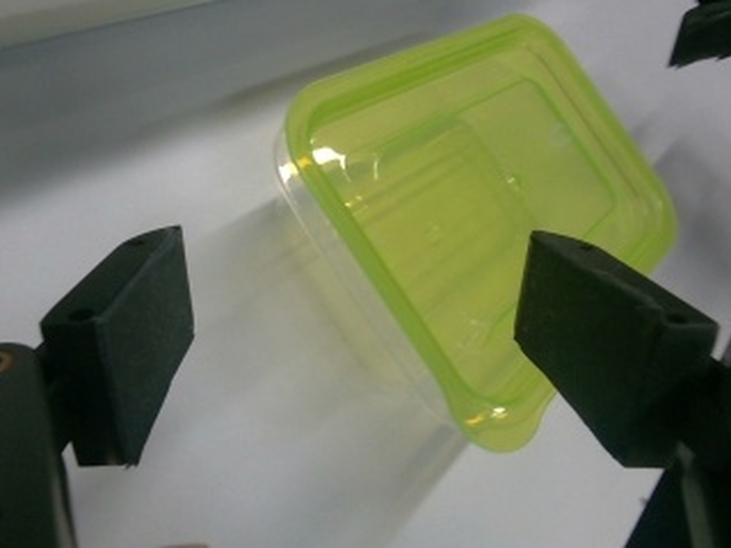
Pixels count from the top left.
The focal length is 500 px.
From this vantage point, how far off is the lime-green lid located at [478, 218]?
About 214mm.
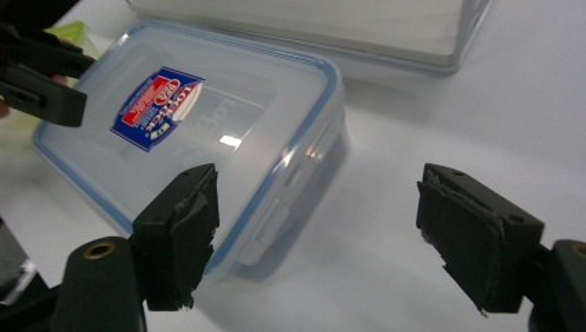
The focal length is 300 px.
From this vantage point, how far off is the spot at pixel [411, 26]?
About 213mm.
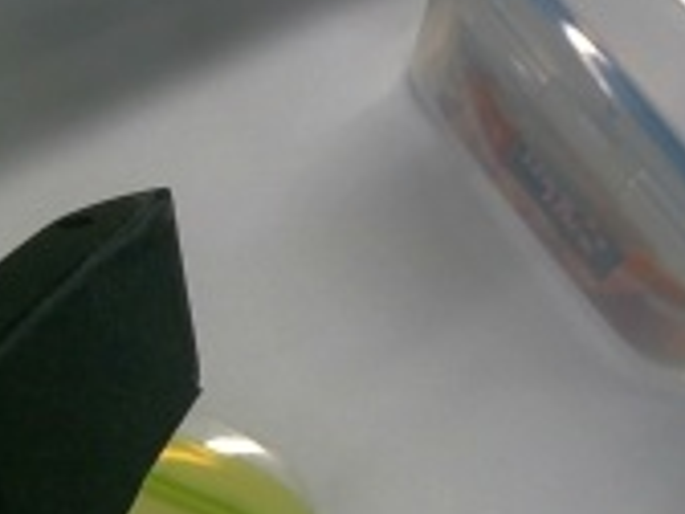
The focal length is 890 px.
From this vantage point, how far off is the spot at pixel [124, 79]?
About 215mm.
